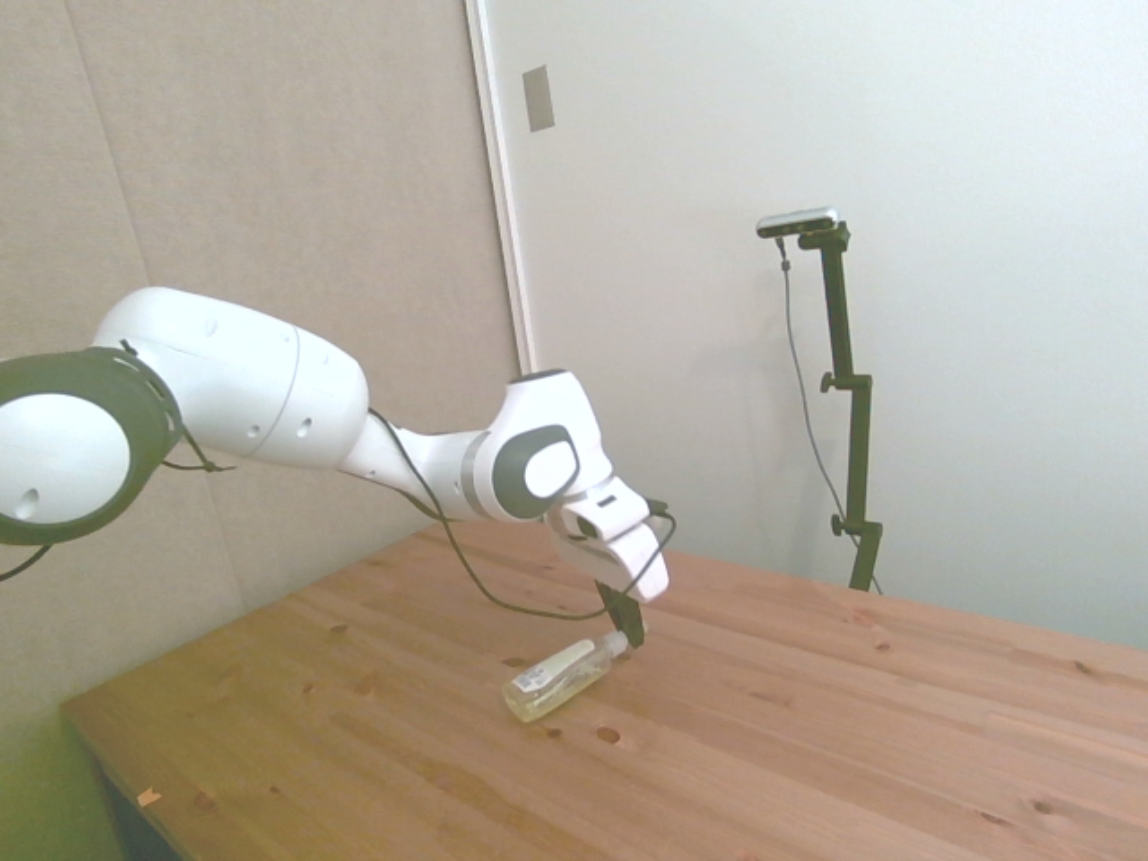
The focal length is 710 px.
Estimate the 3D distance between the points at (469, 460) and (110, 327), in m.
0.32
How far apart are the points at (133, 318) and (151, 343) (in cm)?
2.1
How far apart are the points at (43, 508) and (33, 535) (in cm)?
1.8
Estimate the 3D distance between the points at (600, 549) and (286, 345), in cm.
41.0
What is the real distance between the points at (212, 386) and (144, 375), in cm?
5.0
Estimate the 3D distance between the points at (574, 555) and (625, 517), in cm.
14.9
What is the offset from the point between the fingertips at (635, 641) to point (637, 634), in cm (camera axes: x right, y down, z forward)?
0.1, -1.3, -1.4
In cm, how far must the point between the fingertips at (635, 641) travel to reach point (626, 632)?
2.6
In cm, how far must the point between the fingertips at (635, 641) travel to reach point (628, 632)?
3.0
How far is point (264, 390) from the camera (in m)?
0.49
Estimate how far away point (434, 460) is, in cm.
73.0
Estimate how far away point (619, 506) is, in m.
0.74
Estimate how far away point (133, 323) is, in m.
0.45
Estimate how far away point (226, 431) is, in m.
0.49
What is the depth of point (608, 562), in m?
0.77
